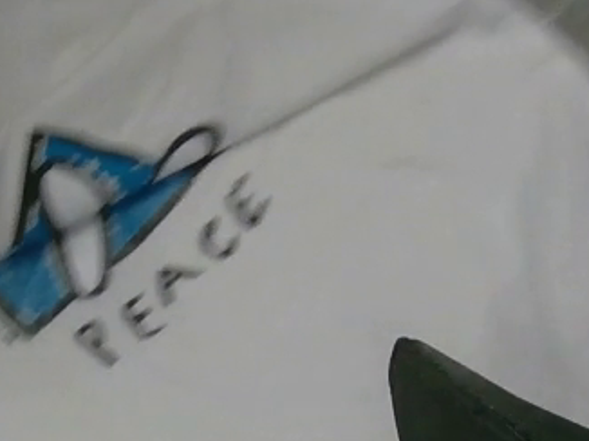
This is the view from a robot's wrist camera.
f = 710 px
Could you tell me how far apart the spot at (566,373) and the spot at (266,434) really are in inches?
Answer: 6.6 inches
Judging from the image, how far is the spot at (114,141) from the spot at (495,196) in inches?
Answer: 8.6 inches
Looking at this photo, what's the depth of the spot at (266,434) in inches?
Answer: 15.2 inches
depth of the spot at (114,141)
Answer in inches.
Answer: 15.2 inches
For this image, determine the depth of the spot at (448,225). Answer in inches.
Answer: 16.4 inches
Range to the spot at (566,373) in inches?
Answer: 15.8 inches
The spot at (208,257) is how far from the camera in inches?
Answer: 16.0 inches
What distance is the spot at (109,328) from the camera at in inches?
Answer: 15.6 inches
